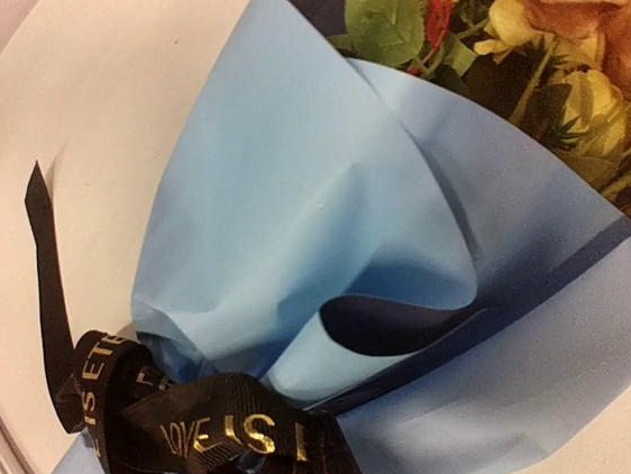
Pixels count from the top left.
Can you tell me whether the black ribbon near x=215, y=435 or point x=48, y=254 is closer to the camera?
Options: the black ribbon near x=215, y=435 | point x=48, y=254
the black ribbon near x=215, y=435

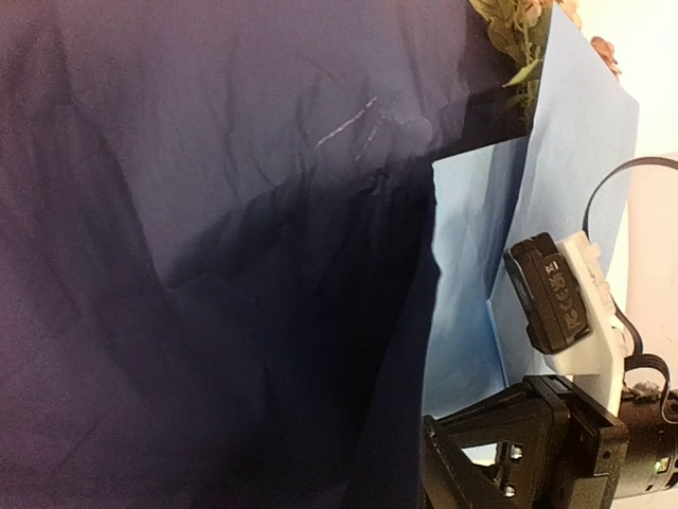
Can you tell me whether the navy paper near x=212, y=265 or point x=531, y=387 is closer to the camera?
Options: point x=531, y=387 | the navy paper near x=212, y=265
the navy paper near x=212, y=265

